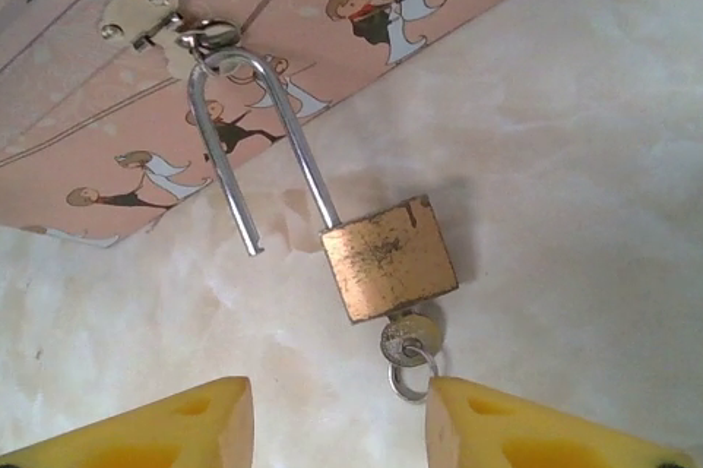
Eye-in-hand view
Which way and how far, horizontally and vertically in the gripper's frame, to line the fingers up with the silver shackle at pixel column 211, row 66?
Left 3.3 centimetres and up 3.6 centimetres.
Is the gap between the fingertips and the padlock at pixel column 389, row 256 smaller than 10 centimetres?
Yes.
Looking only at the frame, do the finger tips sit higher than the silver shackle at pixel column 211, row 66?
No.
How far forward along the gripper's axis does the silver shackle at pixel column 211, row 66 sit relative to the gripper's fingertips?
7.9 centimetres.
